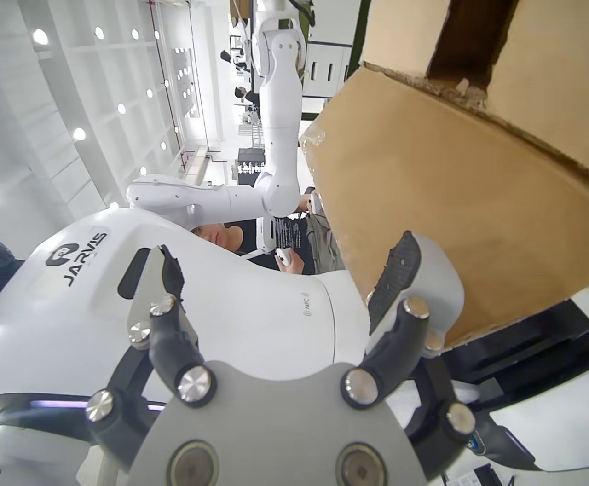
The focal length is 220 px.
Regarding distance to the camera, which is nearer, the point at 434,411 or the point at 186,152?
the point at 434,411

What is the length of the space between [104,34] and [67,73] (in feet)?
4.17

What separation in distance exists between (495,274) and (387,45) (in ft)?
0.76

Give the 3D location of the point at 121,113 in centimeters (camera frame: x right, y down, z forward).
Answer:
(-346.9, -260.9, 446.8)

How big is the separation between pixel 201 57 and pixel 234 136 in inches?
77.17

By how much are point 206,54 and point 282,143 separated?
6.45 metres

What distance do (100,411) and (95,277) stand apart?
21.0 centimetres

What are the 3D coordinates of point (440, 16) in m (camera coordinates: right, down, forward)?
(0.114, -0.159, 0.138)

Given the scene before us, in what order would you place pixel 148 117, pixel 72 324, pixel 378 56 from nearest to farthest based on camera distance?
pixel 72 324 → pixel 378 56 → pixel 148 117

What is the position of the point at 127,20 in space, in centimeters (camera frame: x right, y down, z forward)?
(-335.6, -462.1, 422.1)

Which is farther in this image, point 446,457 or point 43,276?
point 43,276

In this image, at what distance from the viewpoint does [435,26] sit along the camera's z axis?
14.4cm

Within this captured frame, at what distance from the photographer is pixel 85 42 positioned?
342.3 centimetres

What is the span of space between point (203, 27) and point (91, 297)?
22.431ft

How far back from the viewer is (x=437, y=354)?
72 millimetres

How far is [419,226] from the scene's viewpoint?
132mm

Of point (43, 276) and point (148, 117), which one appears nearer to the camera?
point (43, 276)

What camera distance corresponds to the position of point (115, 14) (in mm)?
3907

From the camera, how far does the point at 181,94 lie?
19.117 feet

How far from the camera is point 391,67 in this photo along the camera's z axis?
0.20 m

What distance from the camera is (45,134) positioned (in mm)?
3123

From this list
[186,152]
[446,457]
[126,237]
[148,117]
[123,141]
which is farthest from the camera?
[186,152]

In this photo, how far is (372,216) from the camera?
0.528 ft
